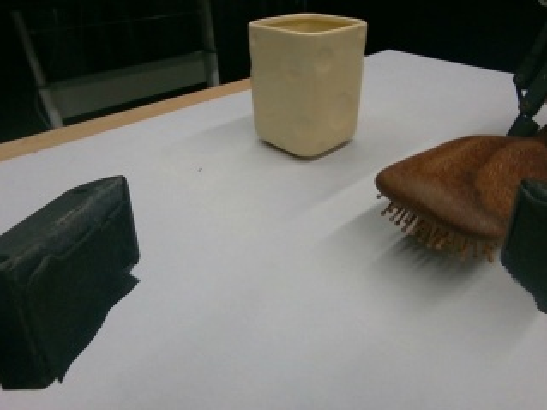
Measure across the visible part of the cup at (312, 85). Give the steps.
Real size ≈ 9.7 cm
Opposite edges: (252, 85), (360, 85)
Size in pixels = 360 - 252 = 108 px
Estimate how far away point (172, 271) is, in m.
0.229
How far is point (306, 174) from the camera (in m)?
0.328
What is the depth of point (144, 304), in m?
0.208
